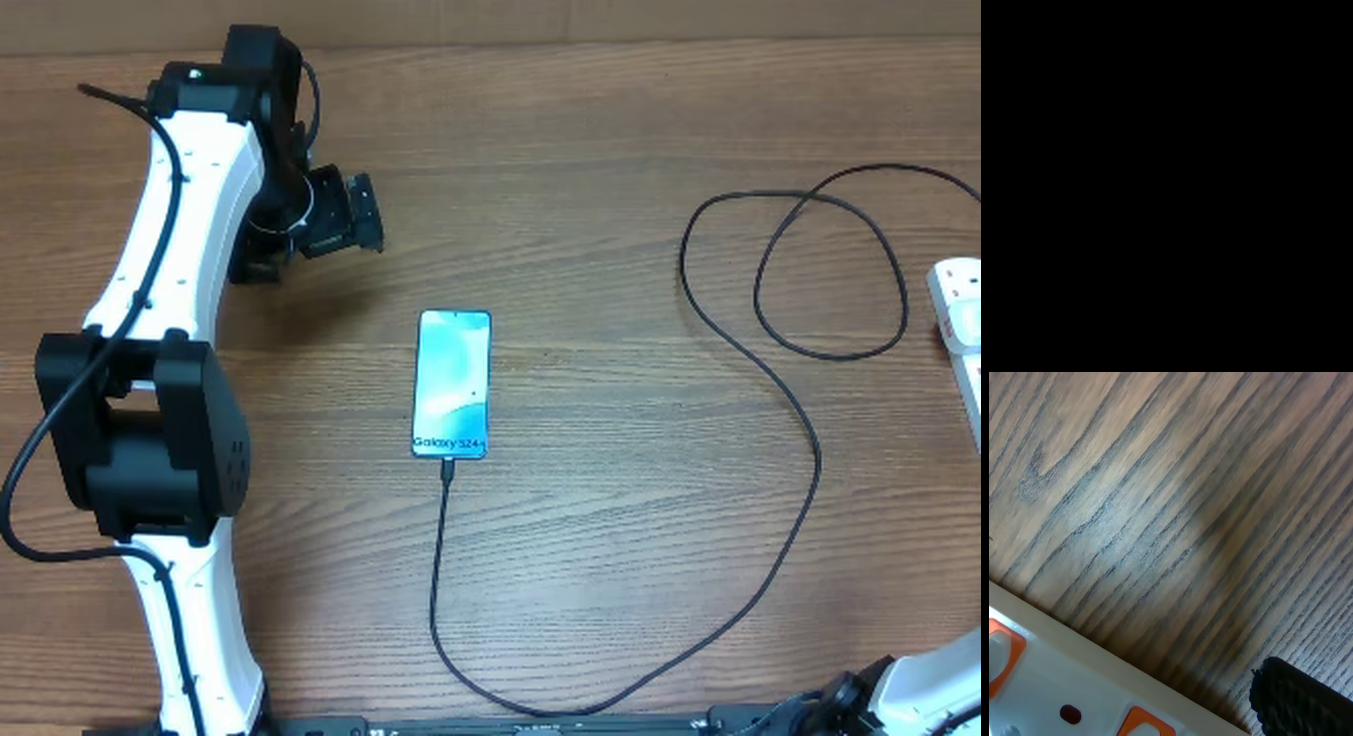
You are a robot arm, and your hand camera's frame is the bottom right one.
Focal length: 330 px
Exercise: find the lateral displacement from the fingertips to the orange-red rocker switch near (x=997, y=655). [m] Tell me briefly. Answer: Maybe 0.040 meters left.
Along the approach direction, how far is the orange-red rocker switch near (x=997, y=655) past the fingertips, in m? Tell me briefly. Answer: 0.008 meters.
